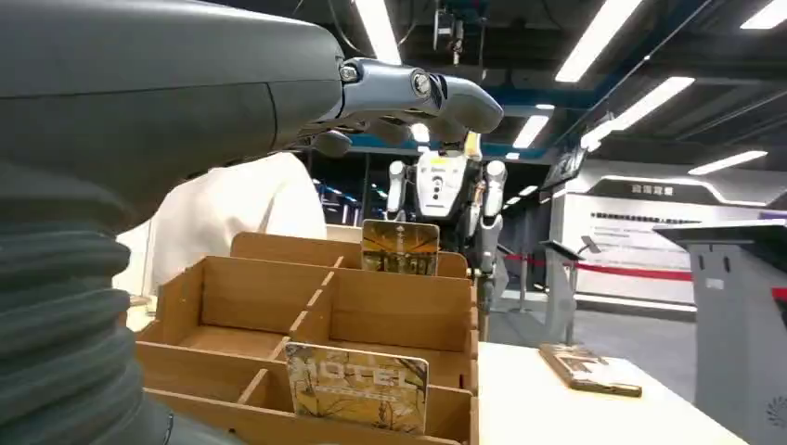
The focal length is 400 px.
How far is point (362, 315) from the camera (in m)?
0.281
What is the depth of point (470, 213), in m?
2.511
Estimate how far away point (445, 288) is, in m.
0.274
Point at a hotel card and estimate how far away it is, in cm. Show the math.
Position in the image: (357, 386)
Edges: (289, 380), (426, 397)
Apparent size = √((426 - 289)² + (397 - 380)²) = 138 px
Actual size ≈ 5.3 cm
Distance = focal length × actual size / apparent size = 400 × 5.3 / 138 = 15.4 cm
